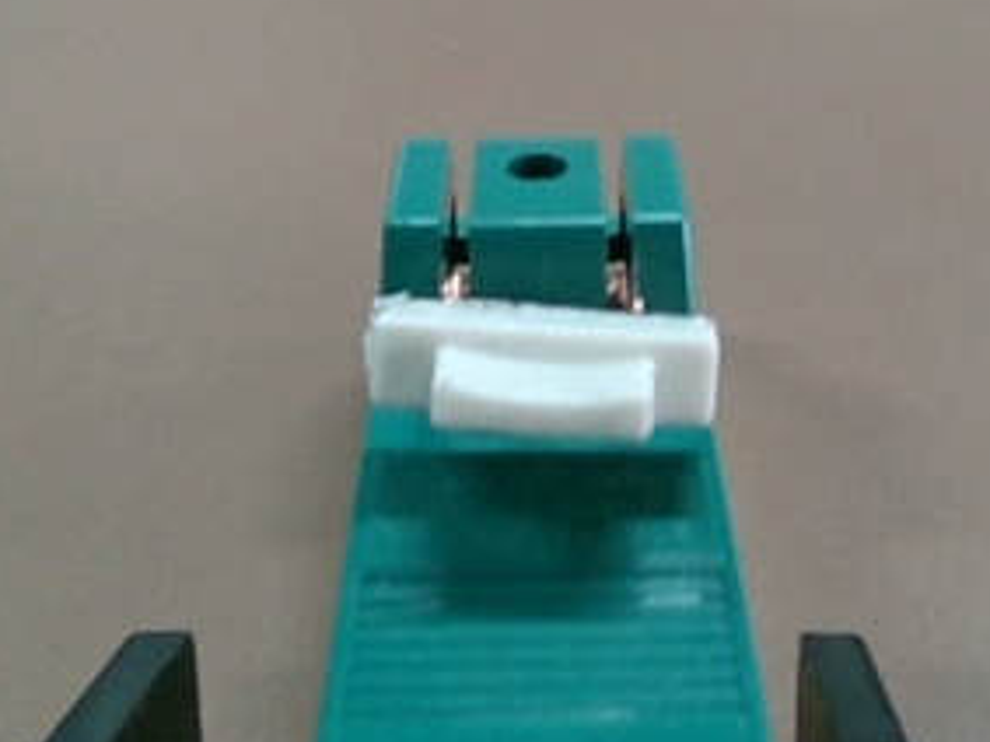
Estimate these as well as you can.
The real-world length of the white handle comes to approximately 3.9 centimetres.
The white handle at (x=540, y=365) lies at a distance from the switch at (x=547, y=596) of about 2.4 centimetres.
